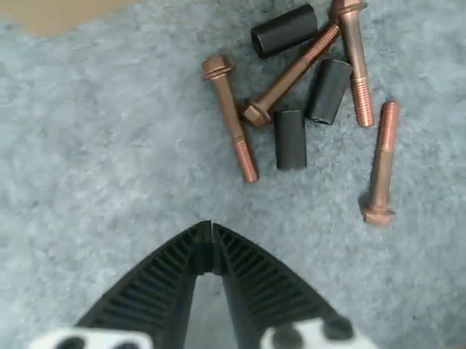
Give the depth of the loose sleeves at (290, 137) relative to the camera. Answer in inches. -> 7.4
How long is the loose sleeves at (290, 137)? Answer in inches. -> 1.4
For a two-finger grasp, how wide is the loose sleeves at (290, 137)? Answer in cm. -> 1.7
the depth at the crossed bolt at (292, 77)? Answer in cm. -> 18.9
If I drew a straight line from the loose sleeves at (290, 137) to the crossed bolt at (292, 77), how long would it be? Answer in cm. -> 3.5
